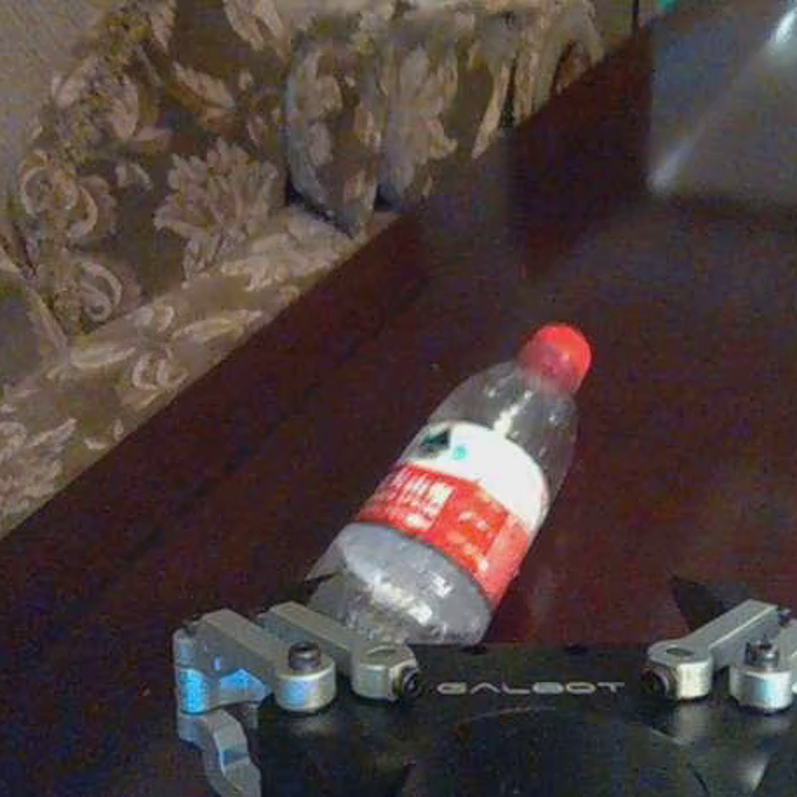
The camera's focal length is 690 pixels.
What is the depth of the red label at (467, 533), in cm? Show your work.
Physical span ≈ 5.9 cm
Edges: (384, 480), (518, 565)
Apparent span = √((518 − 384)² + (565 − 480)²) = 159 px
Distance = focal length × physical span ÷ apparent span = 690 × 5.9 ÷ 159 = 25.6 cm
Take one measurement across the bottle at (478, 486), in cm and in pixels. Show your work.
Physical span ≈ 5.9 cm
Edges: (407, 449), (541, 520)
Apparent span = √((541 − 407)² + (520 − 449)²) = 152 px
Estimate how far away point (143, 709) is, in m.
0.268
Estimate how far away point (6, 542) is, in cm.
33.6
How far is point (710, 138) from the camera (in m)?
0.582
